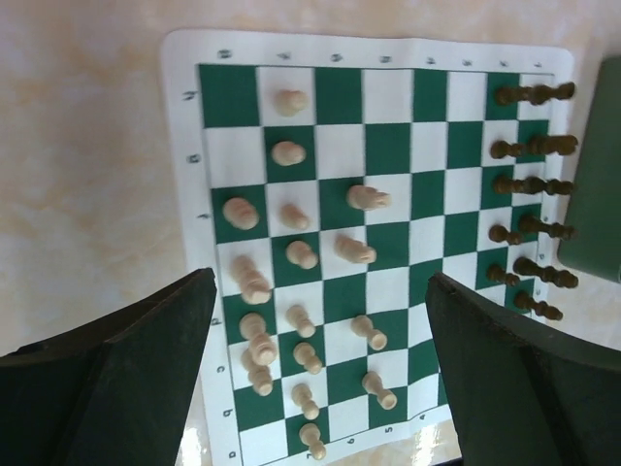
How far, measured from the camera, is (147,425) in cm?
9.4

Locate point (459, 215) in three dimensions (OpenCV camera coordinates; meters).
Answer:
(0.121, -0.016, 0.317)

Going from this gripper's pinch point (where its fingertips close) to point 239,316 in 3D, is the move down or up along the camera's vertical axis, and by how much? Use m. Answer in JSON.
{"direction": "down", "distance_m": 0.040}

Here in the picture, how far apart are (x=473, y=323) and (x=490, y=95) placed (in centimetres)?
26.2

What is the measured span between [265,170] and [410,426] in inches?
10.57

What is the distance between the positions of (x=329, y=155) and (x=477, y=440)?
202mm

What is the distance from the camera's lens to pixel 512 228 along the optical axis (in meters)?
0.342

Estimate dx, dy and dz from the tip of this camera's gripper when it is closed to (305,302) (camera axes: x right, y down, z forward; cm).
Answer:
(-0.9, 3.2, 13.3)

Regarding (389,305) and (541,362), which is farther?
(389,305)

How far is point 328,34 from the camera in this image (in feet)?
0.816

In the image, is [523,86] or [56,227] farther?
[523,86]

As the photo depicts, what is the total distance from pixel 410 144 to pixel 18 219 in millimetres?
257

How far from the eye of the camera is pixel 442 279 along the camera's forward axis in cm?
13.3

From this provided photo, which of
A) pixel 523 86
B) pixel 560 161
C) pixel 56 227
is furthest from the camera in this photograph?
pixel 560 161

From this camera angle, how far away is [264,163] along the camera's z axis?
251mm

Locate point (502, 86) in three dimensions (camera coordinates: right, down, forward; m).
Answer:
(0.151, -0.119, 0.305)

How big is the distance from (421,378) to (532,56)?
0.953 feet

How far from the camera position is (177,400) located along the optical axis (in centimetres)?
11.3

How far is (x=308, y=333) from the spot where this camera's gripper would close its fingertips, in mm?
120

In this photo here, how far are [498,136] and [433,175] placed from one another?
7.1cm

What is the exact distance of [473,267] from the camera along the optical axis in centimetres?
33.5

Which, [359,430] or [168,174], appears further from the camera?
[359,430]

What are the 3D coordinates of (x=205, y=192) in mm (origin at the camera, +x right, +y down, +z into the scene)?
(-70, -26, 242)

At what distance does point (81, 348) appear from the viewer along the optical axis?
75 millimetres

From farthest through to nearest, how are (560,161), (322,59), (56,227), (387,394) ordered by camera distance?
(560,161) → (387,394) → (322,59) → (56,227)

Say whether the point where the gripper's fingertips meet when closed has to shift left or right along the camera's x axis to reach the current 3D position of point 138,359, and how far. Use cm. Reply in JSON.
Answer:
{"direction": "left", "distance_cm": 4.3}

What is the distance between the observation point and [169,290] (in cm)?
12.0
